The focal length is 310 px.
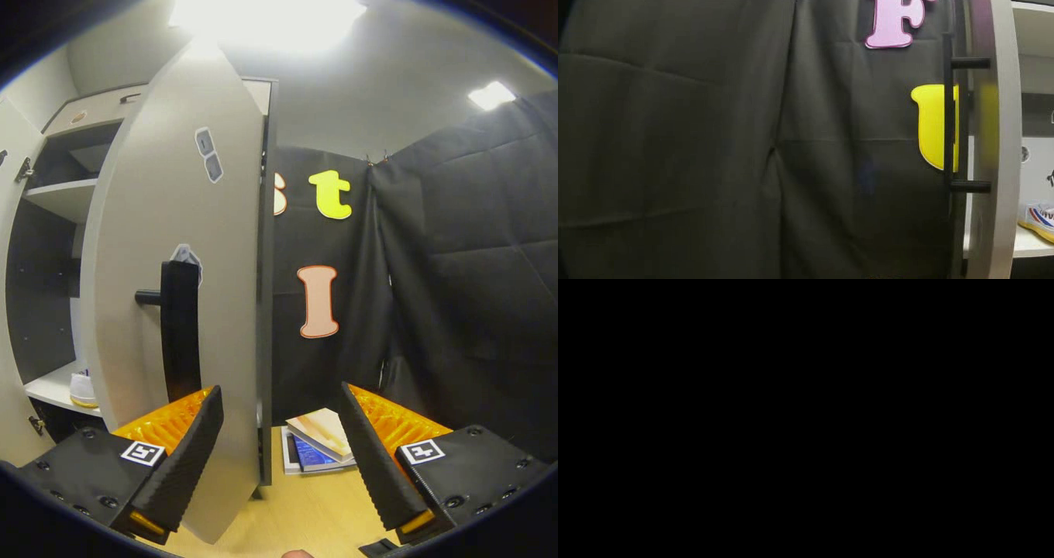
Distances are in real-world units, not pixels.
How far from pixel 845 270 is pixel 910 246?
0.363 m

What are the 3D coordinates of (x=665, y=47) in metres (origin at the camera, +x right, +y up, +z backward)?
(-0.553, 0.377, -1.006)

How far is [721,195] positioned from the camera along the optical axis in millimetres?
1226

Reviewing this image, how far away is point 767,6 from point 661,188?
105.7 cm

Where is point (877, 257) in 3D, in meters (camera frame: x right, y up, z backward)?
(0.275, -0.572, -1.172)

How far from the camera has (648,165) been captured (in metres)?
0.973

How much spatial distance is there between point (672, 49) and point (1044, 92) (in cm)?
124.1

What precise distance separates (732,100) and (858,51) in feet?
1.924

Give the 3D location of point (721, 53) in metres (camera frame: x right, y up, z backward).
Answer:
(-0.380, 0.406, -1.224)

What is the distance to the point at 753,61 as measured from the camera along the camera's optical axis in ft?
4.462

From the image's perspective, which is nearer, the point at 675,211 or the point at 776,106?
the point at 675,211

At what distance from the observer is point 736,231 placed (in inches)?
49.85

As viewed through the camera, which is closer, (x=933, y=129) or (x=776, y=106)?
(x=933, y=129)

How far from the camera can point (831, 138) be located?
127.7 centimetres

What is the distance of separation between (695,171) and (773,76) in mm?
640

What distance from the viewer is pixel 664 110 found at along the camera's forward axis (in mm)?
1029

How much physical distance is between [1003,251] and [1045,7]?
0.509m

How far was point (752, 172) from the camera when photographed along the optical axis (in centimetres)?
136.5

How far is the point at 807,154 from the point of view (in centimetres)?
135.2

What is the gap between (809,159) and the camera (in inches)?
52.79

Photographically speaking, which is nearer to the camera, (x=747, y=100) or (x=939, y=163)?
(x=939, y=163)
